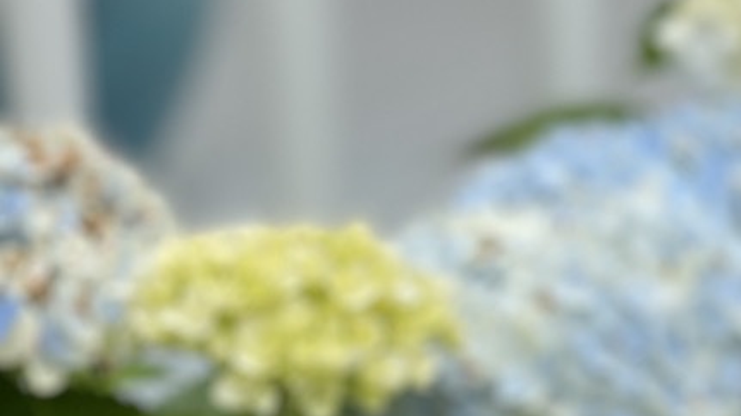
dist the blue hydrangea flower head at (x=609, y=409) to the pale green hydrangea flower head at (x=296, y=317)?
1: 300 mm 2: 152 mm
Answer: 2
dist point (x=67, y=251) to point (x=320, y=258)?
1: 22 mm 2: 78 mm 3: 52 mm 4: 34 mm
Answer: 2
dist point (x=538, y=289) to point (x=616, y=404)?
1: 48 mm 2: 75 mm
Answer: 1
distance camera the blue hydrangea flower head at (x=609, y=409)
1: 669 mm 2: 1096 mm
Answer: 2
